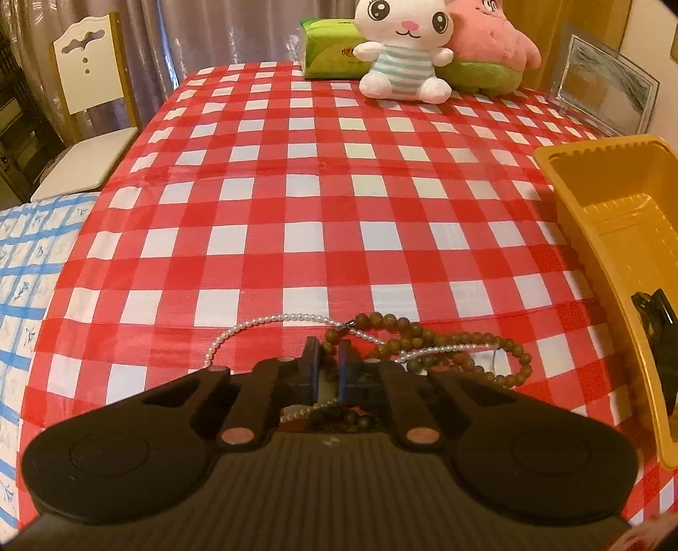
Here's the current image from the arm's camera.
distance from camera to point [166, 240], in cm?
20.7 cm.
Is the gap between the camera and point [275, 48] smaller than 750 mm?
No.
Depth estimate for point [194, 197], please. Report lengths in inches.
9.2 in.
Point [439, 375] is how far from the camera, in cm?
8.7 cm.
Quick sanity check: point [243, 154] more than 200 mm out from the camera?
Yes.
